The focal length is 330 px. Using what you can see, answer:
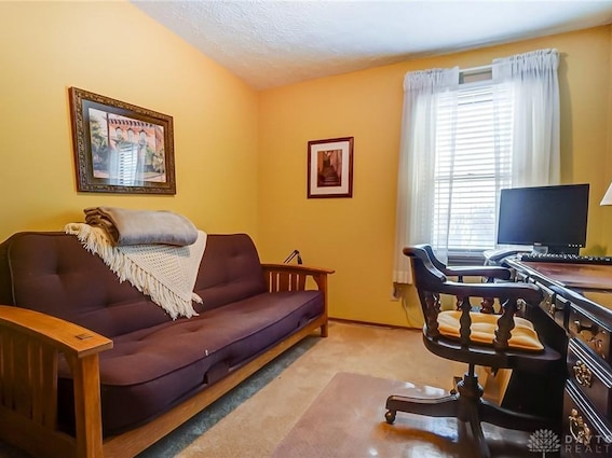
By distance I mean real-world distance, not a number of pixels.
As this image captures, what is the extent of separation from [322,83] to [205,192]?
5.06ft

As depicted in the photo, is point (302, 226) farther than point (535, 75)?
Yes

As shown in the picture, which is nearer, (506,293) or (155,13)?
(506,293)

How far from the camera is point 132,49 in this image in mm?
2164

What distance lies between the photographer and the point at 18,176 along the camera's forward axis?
1.65 metres

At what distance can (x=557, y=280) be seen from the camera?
45.9 inches

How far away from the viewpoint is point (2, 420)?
1304 millimetres

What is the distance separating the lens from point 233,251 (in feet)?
8.56

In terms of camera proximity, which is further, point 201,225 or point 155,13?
point 201,225

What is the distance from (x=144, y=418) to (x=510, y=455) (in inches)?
58.1

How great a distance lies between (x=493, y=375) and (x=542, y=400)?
1.26 feet

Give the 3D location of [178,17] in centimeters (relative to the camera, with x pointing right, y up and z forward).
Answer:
(-87, 144, 226)

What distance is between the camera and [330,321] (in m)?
3.22

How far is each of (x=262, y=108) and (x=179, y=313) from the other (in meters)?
2.39

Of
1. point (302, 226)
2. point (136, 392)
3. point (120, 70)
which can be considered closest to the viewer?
point (136, 392)

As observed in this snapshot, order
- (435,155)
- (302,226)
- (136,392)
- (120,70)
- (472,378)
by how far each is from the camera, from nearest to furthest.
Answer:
(136,392) → (472,378) → (120,70) → (435,155) → (302,226)

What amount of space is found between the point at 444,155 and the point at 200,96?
2.06m

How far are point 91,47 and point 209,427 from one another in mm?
2179

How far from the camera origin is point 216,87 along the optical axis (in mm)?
2934

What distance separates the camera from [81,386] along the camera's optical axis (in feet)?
3.34

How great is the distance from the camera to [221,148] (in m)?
3.03

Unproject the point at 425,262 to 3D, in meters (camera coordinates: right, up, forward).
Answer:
(0.50, -0.14, 1.40)

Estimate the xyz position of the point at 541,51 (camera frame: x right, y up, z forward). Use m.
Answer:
(1.67, 1.27, 2.39)
